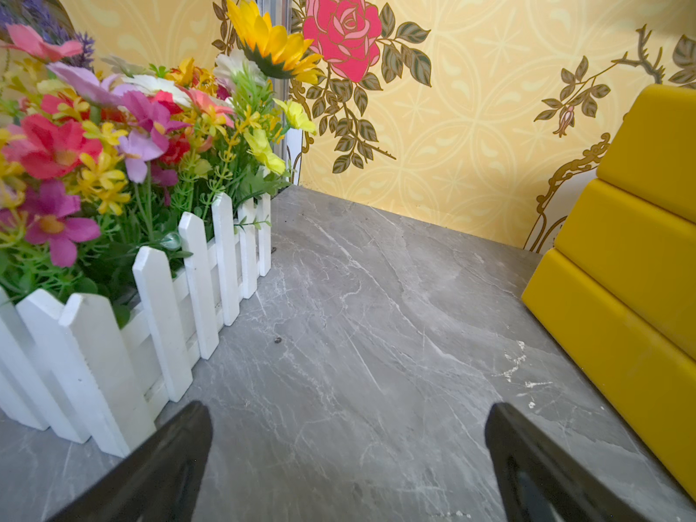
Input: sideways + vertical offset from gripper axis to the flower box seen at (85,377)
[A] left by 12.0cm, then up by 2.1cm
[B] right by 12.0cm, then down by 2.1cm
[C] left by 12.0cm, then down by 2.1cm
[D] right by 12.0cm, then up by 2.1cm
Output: C
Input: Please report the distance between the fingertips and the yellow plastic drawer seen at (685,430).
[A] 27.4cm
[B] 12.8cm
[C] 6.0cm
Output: A
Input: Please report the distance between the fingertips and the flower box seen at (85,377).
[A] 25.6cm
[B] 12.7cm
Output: B
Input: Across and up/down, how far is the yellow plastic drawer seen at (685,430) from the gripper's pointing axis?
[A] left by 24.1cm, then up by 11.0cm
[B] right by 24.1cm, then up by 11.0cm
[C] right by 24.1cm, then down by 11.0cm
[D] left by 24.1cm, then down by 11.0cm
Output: C
